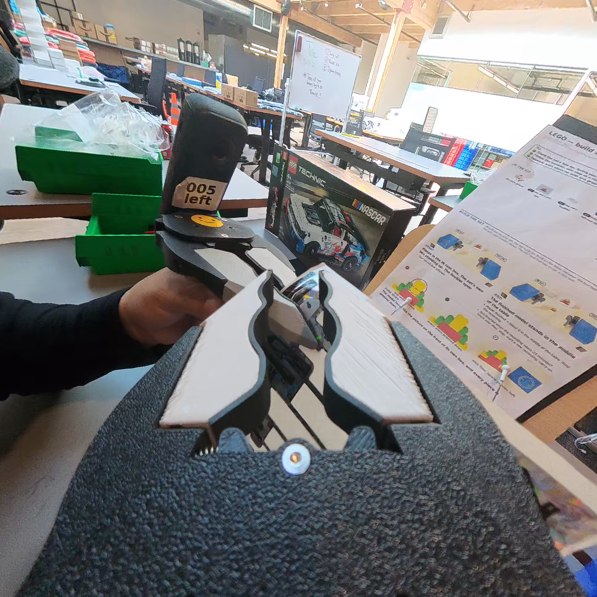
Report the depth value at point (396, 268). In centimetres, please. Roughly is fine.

47 centimetres.

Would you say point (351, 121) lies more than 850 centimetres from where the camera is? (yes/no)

No.

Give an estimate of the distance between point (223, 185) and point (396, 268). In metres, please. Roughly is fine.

0.36 metres.

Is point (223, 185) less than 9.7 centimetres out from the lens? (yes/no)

No.

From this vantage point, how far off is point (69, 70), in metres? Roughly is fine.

2.63 metres.

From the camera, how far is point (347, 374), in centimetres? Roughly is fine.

8 centimetres.

